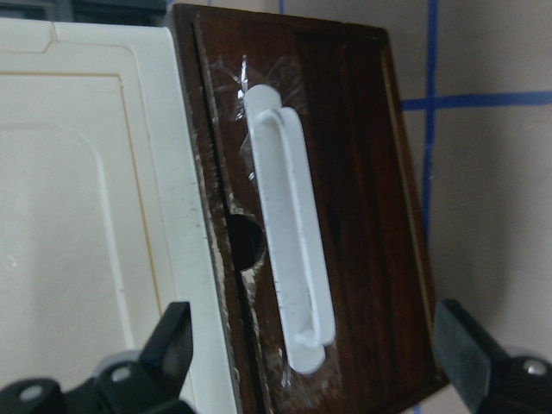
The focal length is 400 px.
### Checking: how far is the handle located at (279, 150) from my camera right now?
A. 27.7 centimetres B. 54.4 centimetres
A

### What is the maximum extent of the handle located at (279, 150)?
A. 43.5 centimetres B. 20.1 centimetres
B

